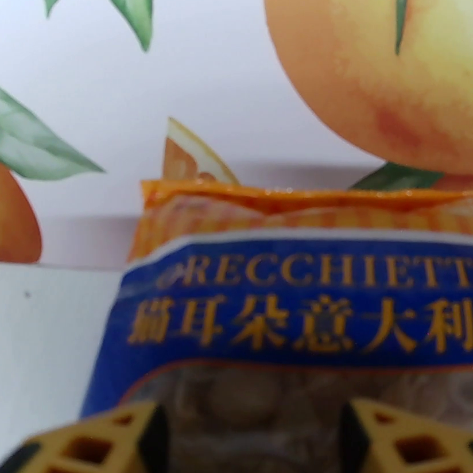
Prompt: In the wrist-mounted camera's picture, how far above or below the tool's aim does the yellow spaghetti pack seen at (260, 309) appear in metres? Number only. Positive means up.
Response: 0.014

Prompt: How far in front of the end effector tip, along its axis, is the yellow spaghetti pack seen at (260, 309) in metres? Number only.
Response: 0.033

